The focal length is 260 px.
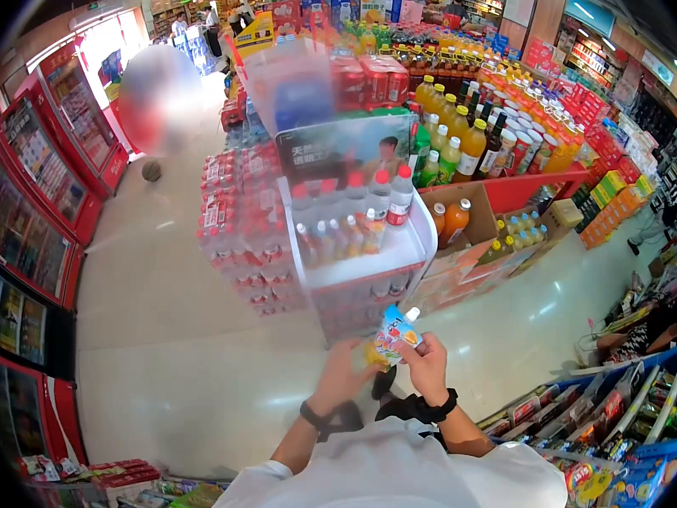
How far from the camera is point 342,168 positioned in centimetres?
57.2

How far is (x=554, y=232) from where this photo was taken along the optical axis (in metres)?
1.086

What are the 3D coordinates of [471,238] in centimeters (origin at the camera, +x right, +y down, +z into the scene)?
(52.4, -6.2, 92.6)

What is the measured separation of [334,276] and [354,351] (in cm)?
28.2

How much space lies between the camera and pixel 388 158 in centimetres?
59.5

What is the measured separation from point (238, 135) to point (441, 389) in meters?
1.701

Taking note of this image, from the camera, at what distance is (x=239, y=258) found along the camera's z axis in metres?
0.955

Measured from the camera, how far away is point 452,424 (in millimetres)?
336

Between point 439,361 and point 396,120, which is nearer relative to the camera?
point 439,361

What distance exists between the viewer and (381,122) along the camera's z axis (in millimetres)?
501

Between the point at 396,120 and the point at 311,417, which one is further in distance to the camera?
the point at 396,120

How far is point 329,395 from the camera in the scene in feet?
1.377

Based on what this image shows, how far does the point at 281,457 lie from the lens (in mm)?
361

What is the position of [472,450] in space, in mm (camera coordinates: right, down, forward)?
(227, 339, 308)

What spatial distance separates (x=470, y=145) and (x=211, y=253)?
0.974m

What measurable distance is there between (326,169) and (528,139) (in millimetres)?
786

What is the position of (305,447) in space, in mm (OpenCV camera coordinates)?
(-64, 355, 378)

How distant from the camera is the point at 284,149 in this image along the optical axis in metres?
0.511

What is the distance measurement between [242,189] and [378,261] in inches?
23.71

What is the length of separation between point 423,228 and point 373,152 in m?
0.246
